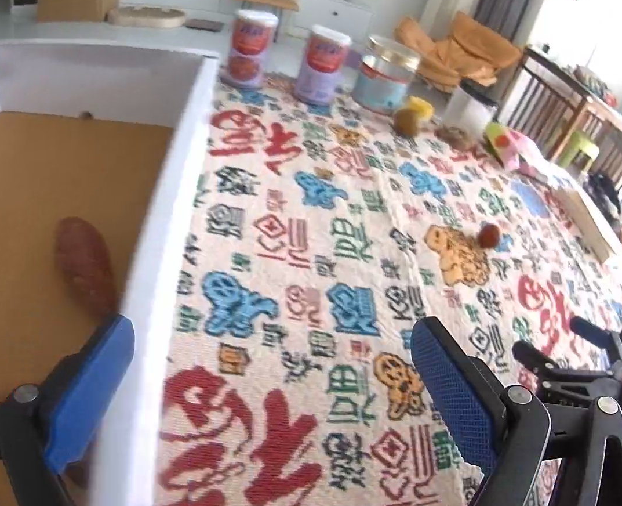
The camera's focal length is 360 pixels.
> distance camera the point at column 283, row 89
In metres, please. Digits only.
0.550
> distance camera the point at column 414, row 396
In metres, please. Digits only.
0.264
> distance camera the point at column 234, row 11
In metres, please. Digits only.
2.247
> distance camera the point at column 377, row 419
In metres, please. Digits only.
0.244
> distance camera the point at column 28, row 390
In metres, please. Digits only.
0.063
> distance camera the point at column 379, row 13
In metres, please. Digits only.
2.461
